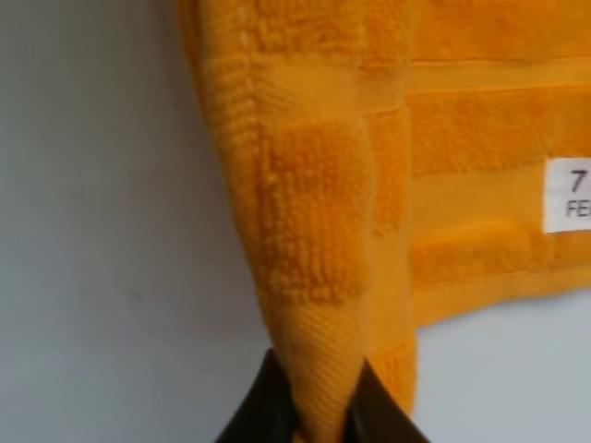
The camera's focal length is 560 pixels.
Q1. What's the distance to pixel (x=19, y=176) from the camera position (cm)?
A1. 16.1 centimetres

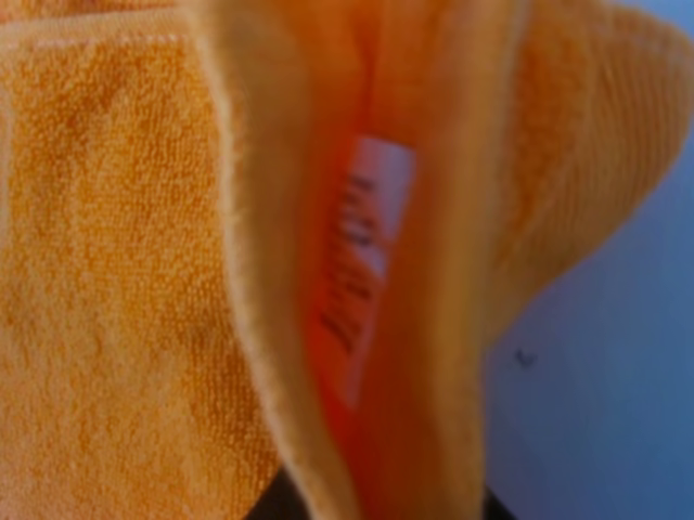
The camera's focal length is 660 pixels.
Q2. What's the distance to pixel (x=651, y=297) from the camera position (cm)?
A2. 11.0 centimetres

